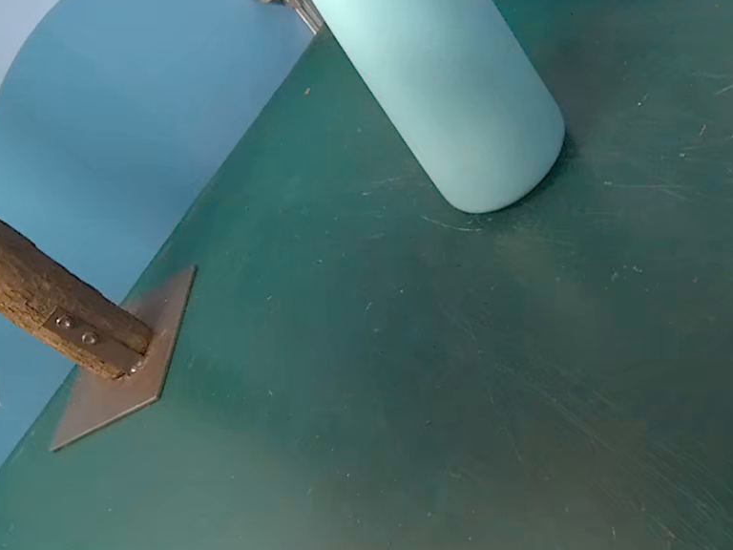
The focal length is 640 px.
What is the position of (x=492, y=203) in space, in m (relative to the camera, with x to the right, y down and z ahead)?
(0.086, -0.044, 0.425)

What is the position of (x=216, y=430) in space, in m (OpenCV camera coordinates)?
(-0.109, 0.112, 0.516)

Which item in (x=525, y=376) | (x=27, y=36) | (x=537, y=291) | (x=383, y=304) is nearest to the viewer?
(x=525, y=376)

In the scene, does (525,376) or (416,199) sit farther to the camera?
(416,199)

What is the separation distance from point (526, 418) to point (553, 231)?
4.96 inches

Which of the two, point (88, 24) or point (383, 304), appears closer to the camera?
point (383, 304)

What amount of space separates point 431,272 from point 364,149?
20.4 cm

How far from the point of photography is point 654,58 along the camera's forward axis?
1.440 ft

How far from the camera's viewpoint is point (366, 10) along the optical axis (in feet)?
1.179

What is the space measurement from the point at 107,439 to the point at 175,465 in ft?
0.404

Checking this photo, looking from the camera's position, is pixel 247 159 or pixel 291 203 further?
pixel 247 159

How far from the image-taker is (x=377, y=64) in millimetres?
383

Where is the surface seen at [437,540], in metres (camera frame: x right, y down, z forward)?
(0.039, 0.131, 0.329)

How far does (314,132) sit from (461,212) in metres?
0.286

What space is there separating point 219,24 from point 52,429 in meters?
0.466

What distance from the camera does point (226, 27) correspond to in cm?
84.9

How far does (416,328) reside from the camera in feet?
1.426

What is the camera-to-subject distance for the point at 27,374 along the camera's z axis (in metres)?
0.761

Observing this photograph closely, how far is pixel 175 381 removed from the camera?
0.598 m

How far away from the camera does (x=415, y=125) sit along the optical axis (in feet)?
1.327

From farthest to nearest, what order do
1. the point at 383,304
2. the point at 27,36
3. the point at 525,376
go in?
1. the point at 27,36
2. the point at 383,304
3. the point at 525,376

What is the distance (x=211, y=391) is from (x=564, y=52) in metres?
0.386

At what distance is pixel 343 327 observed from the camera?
487mm
